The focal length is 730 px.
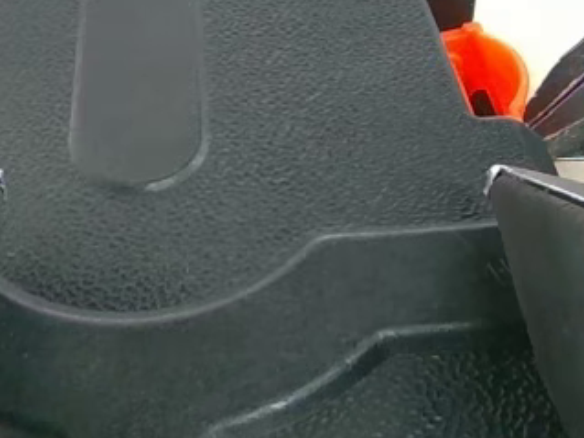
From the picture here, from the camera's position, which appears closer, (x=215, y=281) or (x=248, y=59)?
(x=215, y=281)

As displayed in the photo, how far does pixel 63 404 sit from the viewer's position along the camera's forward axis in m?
0.088

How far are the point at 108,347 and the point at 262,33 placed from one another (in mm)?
64

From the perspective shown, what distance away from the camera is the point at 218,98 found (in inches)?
4.69

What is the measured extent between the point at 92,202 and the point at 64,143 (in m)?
0.013

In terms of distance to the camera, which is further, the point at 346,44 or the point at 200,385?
the point at 346,44

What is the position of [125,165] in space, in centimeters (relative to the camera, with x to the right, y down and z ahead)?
(-2.6, -0.8, 11.1)

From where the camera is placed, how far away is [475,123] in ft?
0.389

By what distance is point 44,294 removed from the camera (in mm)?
97

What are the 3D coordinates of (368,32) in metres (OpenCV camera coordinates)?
(0.013, -0.033, 0.129)

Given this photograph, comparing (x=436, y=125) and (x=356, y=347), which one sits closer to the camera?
(x=356, y=347)

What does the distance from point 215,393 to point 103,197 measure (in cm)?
3.5

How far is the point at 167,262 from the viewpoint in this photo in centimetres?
10.1

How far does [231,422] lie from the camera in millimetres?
90

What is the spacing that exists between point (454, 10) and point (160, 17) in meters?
0.056

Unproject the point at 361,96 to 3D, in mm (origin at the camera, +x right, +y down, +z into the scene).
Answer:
(11, -20, 121)

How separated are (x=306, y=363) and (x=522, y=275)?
2.9cm

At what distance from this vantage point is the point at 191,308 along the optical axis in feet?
0.319

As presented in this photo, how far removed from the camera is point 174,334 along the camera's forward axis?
0.094 metres

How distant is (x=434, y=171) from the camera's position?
0.371 ft
